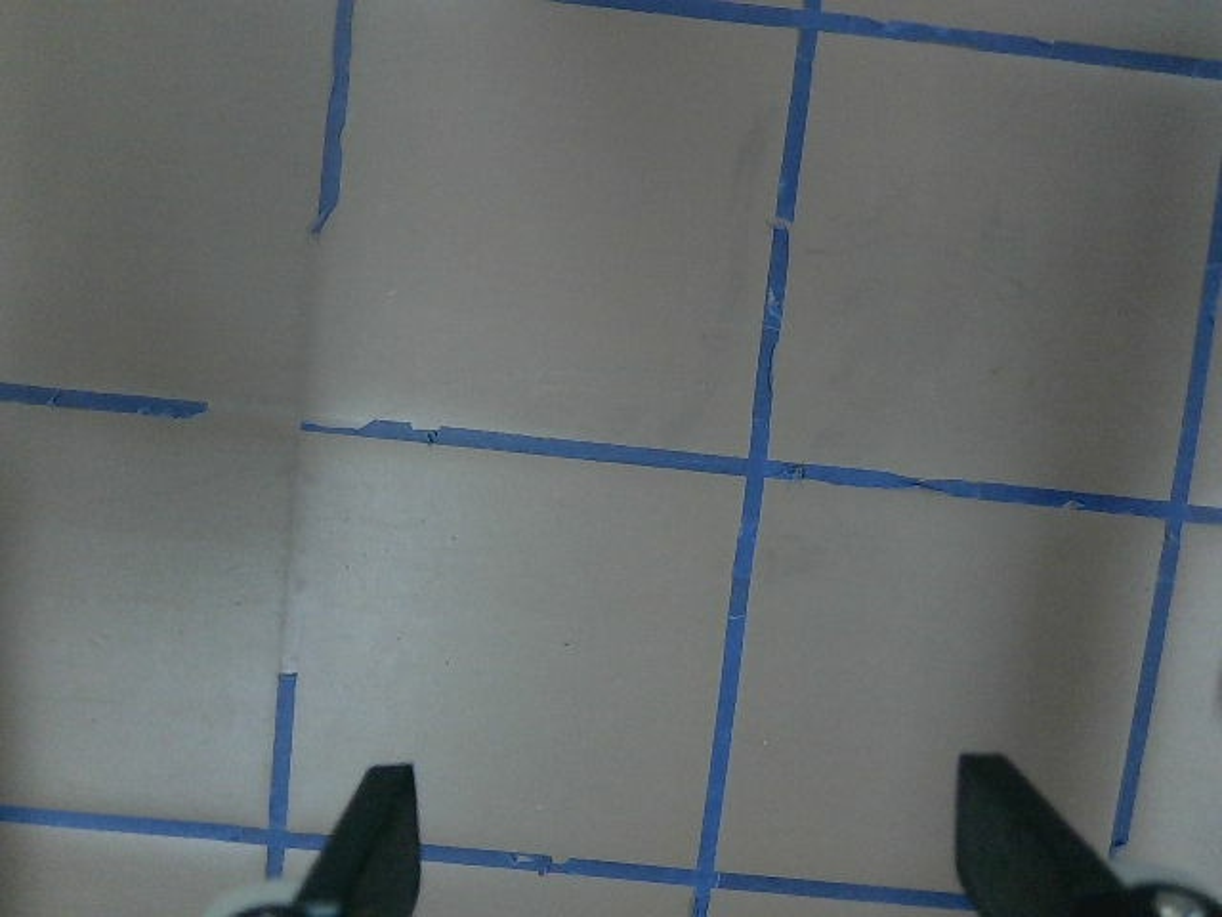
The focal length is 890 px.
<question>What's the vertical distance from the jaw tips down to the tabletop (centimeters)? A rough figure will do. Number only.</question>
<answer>33</answer>
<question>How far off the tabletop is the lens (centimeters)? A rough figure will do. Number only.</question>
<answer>49</answer>
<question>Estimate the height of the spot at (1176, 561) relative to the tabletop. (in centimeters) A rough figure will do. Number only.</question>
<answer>0</answer>
